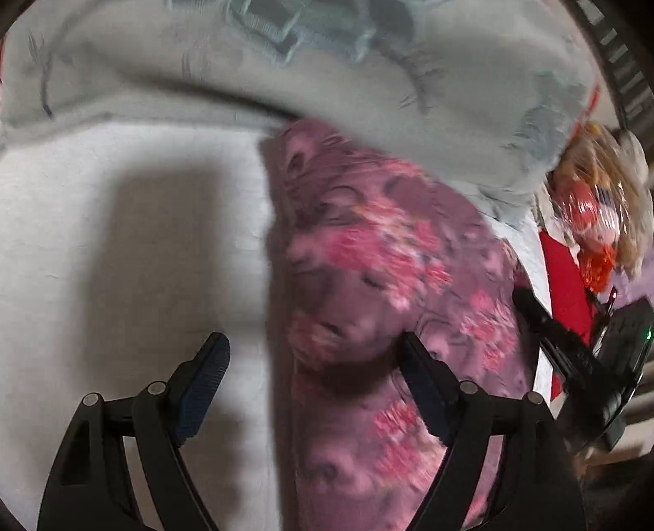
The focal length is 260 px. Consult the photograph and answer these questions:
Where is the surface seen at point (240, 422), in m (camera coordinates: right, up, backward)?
(-0.042, -0.077, -0.104)

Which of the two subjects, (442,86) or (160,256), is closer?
(160,256)

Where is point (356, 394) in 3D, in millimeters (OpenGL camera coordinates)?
(12, -52, -94)

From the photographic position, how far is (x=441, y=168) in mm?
205

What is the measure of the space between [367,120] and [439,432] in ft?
0.594

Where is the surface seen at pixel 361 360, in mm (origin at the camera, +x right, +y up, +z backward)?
(14, -37, -95)

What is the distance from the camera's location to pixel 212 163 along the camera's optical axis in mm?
142

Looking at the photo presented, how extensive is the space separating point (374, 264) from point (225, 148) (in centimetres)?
12.4

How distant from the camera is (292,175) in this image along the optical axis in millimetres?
131

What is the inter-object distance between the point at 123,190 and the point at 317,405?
0.157 m

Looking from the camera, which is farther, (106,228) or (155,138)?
(155,138)

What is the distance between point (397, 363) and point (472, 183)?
0.211 metres

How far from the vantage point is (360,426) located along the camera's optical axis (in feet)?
0.294

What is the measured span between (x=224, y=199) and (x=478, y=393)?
15.4 cm

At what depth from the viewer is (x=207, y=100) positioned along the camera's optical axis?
0.443ft

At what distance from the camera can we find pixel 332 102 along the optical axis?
143 mm

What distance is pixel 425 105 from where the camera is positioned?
0.488 ft

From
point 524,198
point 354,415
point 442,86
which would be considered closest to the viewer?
point 354,415

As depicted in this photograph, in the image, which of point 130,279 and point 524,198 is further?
point 524,198

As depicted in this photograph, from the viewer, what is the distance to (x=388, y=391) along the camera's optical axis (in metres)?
0.097

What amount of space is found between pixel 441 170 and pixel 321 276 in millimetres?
177

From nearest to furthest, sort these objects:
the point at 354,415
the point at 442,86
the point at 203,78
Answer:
the point at 354,415 < the point at 203,78 < the point at 442,86

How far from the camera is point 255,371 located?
117 millimetres
